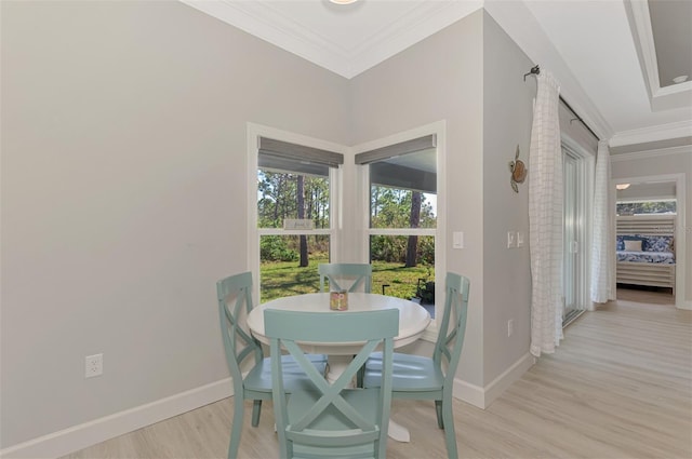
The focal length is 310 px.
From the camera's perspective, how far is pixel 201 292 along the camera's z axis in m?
2.10

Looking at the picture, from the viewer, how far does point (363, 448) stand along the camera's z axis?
1.13 metres

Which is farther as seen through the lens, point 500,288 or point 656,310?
point 656,310

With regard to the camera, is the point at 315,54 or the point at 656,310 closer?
the point at 315,54

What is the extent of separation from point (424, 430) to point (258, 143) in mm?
2205

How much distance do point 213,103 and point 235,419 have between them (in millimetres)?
1937

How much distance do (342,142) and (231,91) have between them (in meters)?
1.07

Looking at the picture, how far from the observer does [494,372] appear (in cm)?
223

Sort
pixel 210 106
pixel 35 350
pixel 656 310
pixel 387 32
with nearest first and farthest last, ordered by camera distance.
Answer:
pixel 35 350 < pixel 210 106 < pixel 387 32 < pixel 656 310

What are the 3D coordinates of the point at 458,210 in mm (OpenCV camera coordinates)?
(800, -138, 2230)

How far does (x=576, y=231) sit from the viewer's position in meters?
4.47

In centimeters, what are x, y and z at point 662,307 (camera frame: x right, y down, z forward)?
(484, 119, 482)

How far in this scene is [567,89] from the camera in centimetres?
332

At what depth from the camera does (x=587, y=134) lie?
4305 millimetres

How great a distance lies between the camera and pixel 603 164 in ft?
15.0

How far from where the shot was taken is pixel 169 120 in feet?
6.48

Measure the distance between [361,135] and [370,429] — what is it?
2424 mm

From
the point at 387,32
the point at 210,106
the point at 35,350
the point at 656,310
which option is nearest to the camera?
the point at 35,350

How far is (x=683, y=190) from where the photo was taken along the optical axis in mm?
4902

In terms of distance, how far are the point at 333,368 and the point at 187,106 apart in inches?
73.2

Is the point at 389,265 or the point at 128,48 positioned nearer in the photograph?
the point at 128,48

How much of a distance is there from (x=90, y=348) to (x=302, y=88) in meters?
2.31

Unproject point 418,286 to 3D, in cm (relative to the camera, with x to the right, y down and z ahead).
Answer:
(62, 49, 267)
